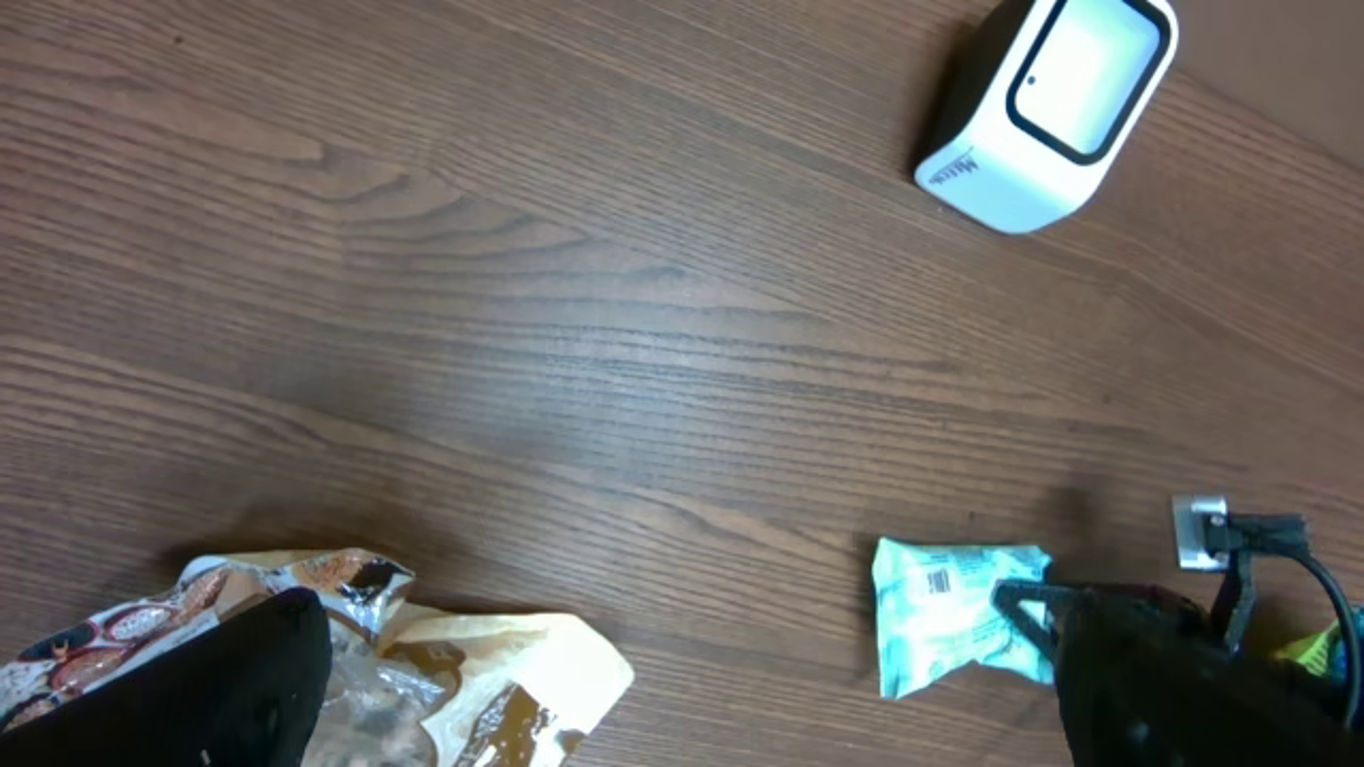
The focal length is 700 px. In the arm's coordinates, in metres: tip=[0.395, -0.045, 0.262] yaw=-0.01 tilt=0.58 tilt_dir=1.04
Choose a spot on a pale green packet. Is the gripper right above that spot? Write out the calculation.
Pale green packet: at (945, 629)
Going straight down, the gripper lands at: (519, 467)
Offset right in the picture ≈ 0.240 m
Offset up in the picture ≈ -0.096 m
Picture right, in the arm's axes = (cos(yaw), sin(yaw)) = (cos(-0.01), sin(-0.01)) = (1.000, -0.010)
Picture up, in the arm's axes = (-sin(yaw), cos(yaw)) = (0.010, 1.000)
Move = offset right * picture right + offset up * picture up = 0.240 * (1.000, -0.010) + (-0.096) * (0.010, 1.000) = (0.239, -0.098) m
Goal = tip + move = (0.395, -0.045) + (0.239, -0.098) = (0.634, -0.143) m
Length of the move = sqrt(0.239^2 + (-0.098)^2) = 0.258 m
Lined up (within 0.02 m)? 0.258 >= 0.02, so no
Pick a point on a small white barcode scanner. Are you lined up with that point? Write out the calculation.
Small white barcode scanner: at (1062, 64)
Going straight down, the gripper lands at: (519, 467)
Offset right in the picture ≈ 0.269 m
Offset up in the picture ≈ 0.216 m
Picture right, in the arm's axes = (cos(yaw), sin(yaw)) = (cos(-0.01), sin(-0.01)) = (1.000, -0.010)
Picture up, in the arm's axes = (-sin(yaw), cos(yaw)) = (0.010, 1.000)
Move = offset right * picture right + offset up * picture up = 0.269 * (1.000, -0.010) + 0.216 * (0.010, 1.000) = (0.271, 0.213) m
Goal = tip + move = (0.395, -0.045) + (0.271, 0.213) = (0.666, 0.168) m
Length of the move = sqrt(0.271^2 + 0.213^2) = 0.345 m
Lined up (within 0.02 m)? 0.345 >= 0.02, so no
